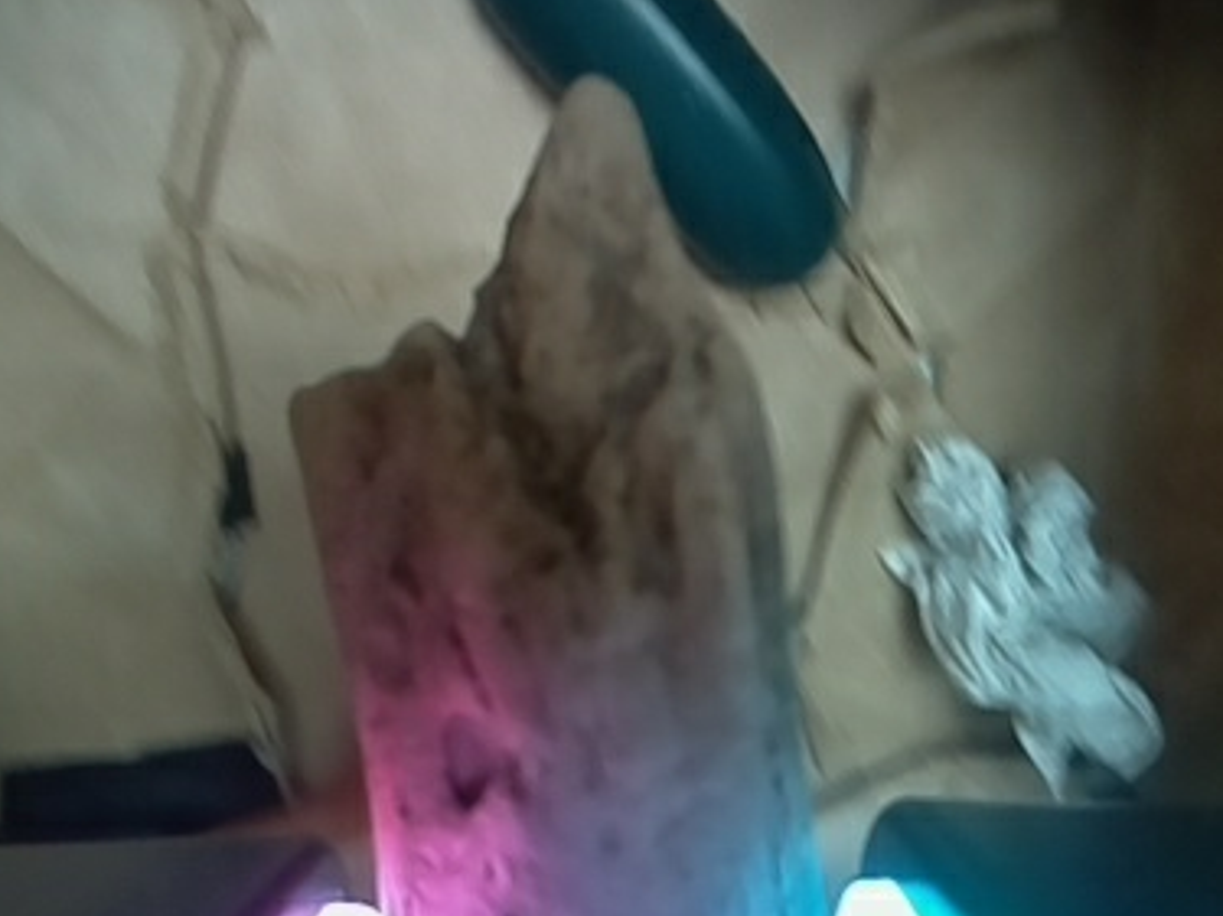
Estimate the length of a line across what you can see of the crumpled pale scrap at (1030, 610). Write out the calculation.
Real span ≈ 6.2 cm
Edges: (935, 438), (1125, 780)
Span in pixels = √((1125 − 935)² + (780 − 438)²) = 391 px
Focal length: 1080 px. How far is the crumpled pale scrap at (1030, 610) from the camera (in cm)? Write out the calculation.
Distance from the camera = focal length × real span ÷ span in pixels = 1080 × 6.2 ÷ 391 = 17.1 cm
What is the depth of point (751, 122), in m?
0.153
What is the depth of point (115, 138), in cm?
15.8
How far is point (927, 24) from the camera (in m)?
0.169
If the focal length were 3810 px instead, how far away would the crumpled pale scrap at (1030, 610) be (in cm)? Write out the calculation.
Distance from the camera = focal length × real span ÷ span in pixels = 3810 × 6.2 ÷ 391 = 60.4 cm
